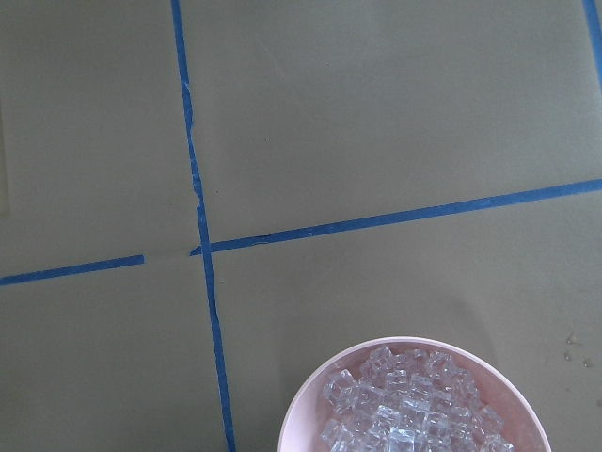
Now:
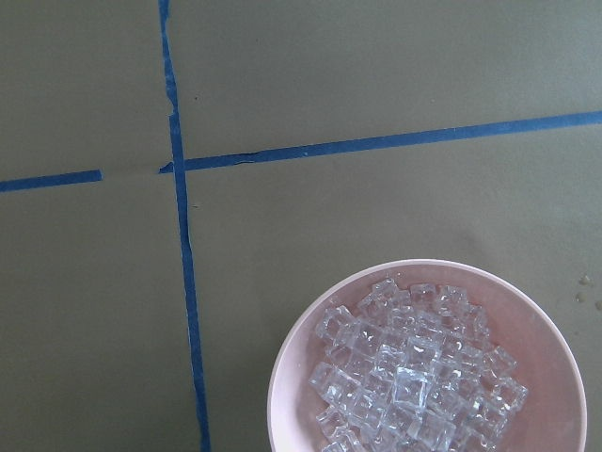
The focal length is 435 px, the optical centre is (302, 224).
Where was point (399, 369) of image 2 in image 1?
[391, 430]
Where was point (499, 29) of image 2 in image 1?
[474, 116]
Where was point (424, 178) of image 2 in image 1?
[415, 251]
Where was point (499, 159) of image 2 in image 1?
[482, 231]
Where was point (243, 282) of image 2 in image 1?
[262, 346]
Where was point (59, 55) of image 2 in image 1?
[108, 162]
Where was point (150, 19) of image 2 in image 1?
[179, 128]
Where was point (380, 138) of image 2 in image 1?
[374, 218]
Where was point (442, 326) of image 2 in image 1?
[434, 387]
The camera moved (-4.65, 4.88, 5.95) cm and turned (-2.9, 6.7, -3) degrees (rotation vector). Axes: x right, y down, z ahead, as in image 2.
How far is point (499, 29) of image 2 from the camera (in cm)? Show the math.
Match in image 1: (474, 116)
Lens distortion: small
Corrected for the turn = (474, 116) rotated by (2.9, -6.7, 3) degrees = (425, 105)
Disparity in y = 105 - 29 = 76 px
Pixels from centre = 105 - 224 = -119 px
Depth = (focal length * move down - pixels from centre * move ahead) / disparity = (435 * 4.88 - (-119) * 5.95) / 76 = (2122.8 - (-708.05)) / 76 = 2830.85 / 76 = 37.2 cm
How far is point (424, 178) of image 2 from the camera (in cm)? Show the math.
Match in image 1: (415, 251)
Lens distortion: small
Corrected for the turn = (415, 251) rotated by (2.9, -6.7, 3) degrees = (361, 233)
Disparity in x = 361 - 424 = -63 px
Pixels from centre = 361 - 302 = 59 px
Depth = (focal length * move right - pixels from centre * move ahead) / disparity = (435 * (-4.65) - 59 * 5.95) / (-63) = (-2022.75 - 351.05) / (-63) = -2373.8 / (-63) = 37.7 cm
